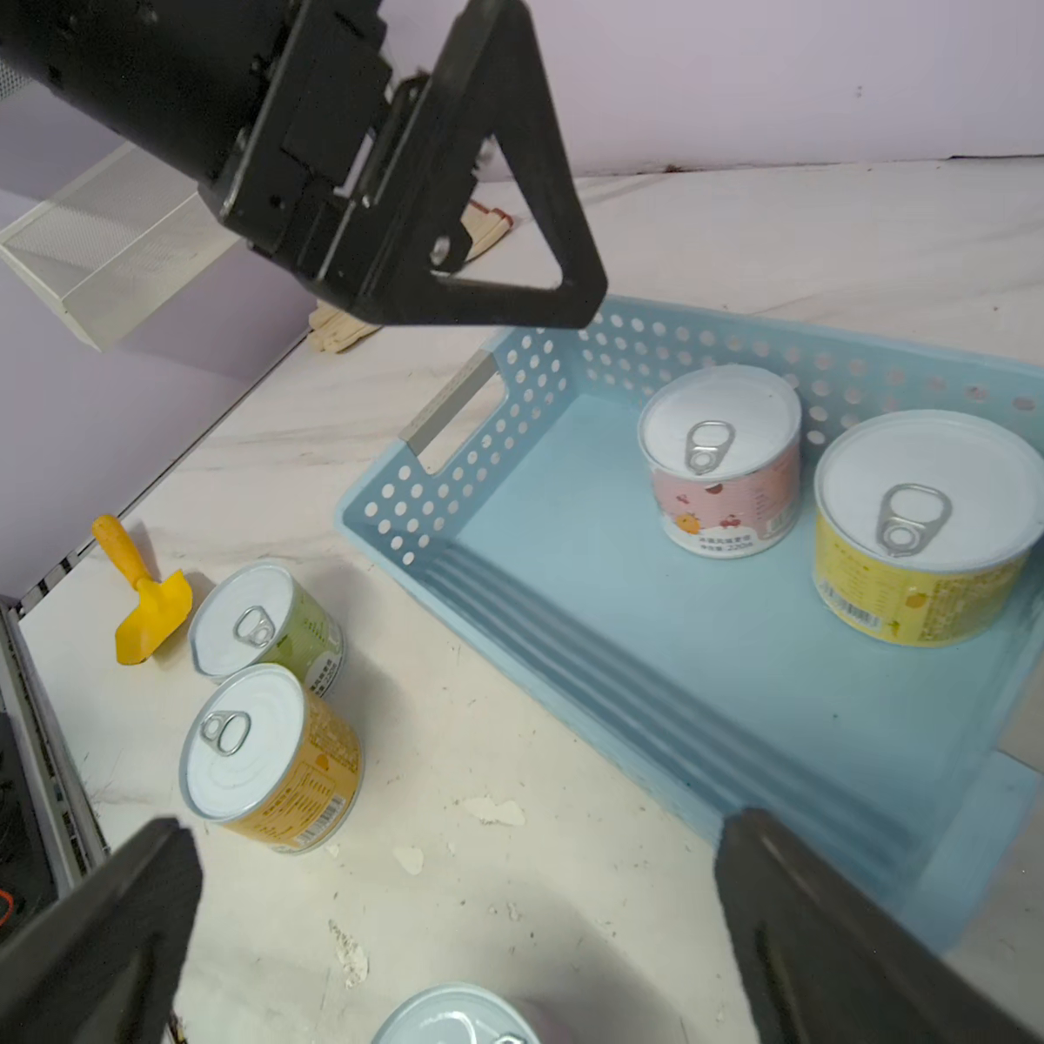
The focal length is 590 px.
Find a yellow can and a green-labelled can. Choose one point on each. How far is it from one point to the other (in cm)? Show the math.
Yellow can: at (933, 487), depth ≈ 23.4 cm
Green-labelled can: at (261, 621), depth ≈ 34.7 cm
Offset in the image plane ≈ 31.3 cm
Depth offset = 34.7 − 23.4 = 11.3 cm
Total distance = √(offset in the image plane² + depth offset²) = √(31.3² + 11.3²) = 33.3 cm
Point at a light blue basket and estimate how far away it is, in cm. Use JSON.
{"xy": [696, 661], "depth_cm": 29.2}
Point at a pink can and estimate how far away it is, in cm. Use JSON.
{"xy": [725, 418], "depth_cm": 29.7}
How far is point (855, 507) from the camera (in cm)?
24.3
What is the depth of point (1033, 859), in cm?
20.6
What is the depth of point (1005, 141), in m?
0.405
